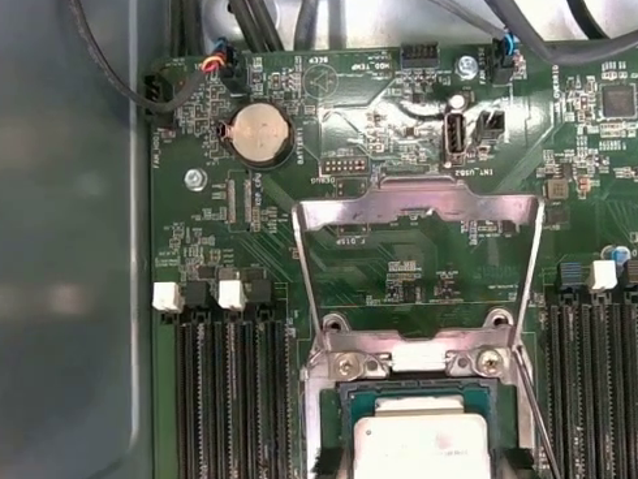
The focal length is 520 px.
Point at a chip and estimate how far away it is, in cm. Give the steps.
Pixel: (616, 95)
Opposite edges: (600, 101), (634, 101)
Size in pixels = 634 - 600 = 34 px
Physical size ≈ 1.2 cm
Distance = focal length * physical size / size in pixels = 520 * 1.2 / 34 = 18.4 cm
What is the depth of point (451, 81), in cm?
17.7
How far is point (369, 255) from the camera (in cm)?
17.5
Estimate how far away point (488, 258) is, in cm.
17.4
